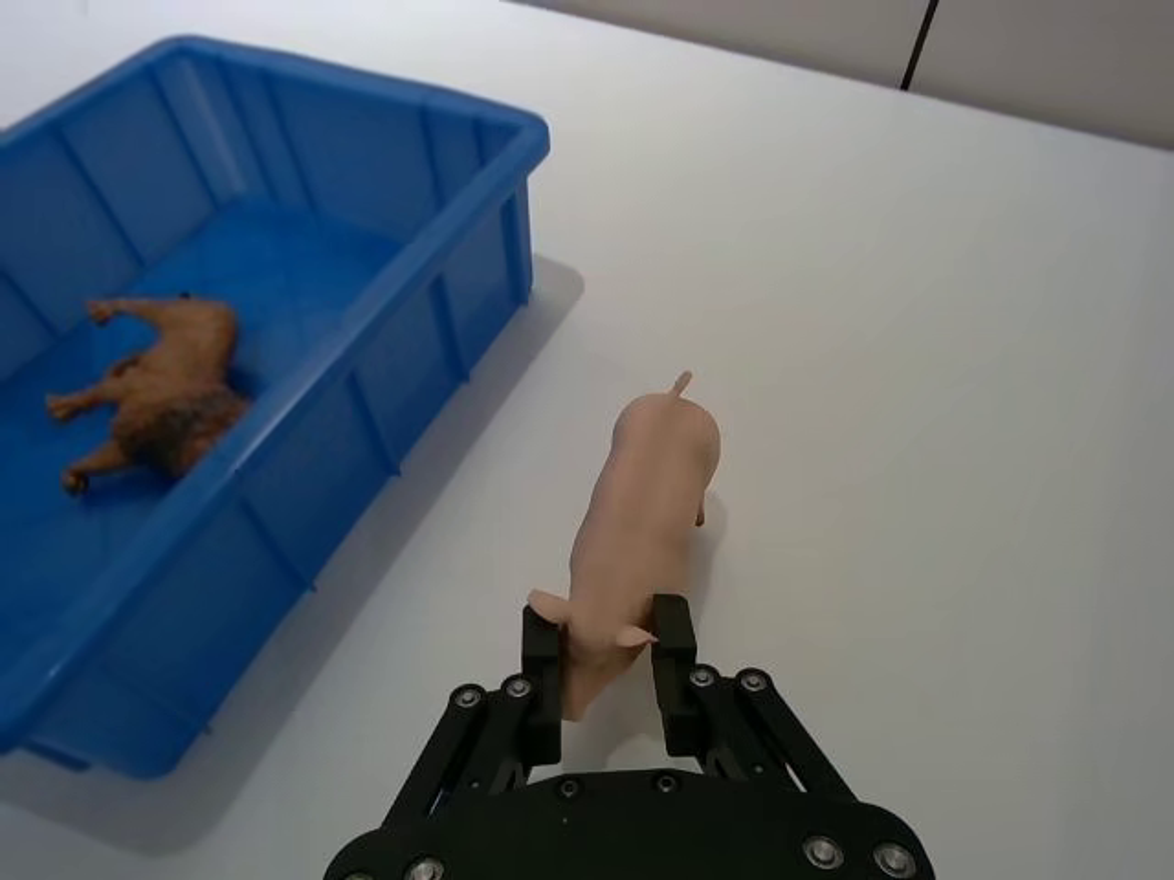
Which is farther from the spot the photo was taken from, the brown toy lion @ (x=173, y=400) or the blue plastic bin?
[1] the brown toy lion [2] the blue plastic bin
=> 2
